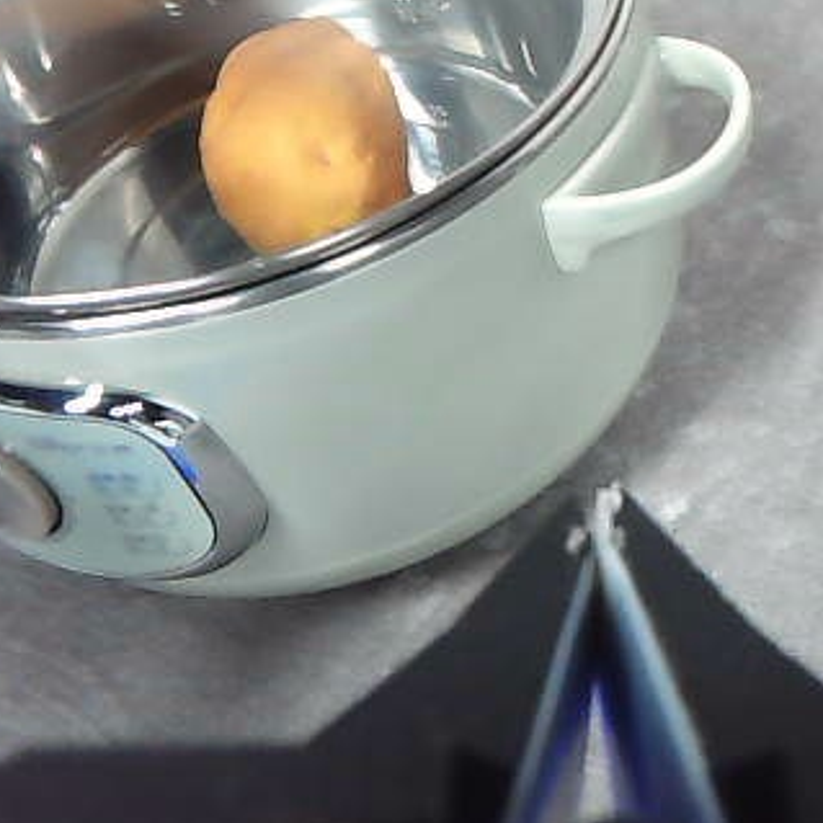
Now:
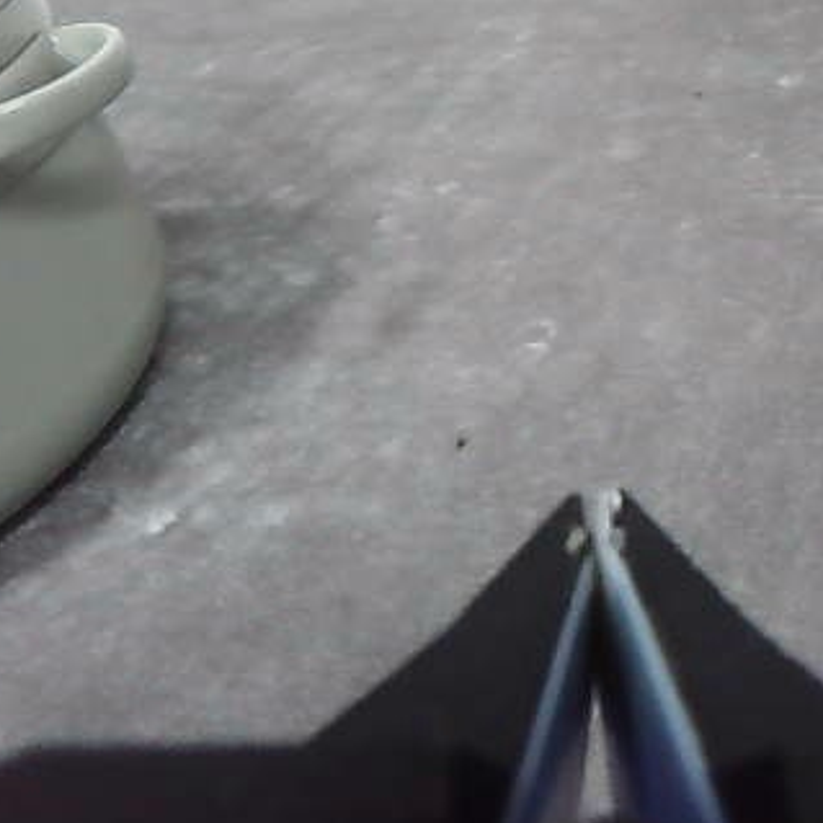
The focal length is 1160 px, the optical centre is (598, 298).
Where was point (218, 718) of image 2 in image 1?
hidden
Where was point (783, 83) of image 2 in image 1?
out of view
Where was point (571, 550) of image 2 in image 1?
on the gripper
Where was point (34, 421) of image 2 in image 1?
[590, 417]
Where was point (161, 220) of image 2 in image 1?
hidden
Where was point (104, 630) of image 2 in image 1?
hidden
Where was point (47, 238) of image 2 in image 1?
[631, 259]
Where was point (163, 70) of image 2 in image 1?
out of view
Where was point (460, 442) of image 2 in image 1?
out of view
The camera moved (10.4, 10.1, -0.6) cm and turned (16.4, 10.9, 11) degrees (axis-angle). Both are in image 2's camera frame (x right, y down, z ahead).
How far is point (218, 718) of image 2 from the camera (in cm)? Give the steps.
Same point in image 1: hidden, so can't triangulate
Depth ≈ 27.1 cm
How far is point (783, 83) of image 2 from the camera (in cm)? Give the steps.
Same point in image 1: out of view, so can't triangulate
Depth ≈ 51.3 cm
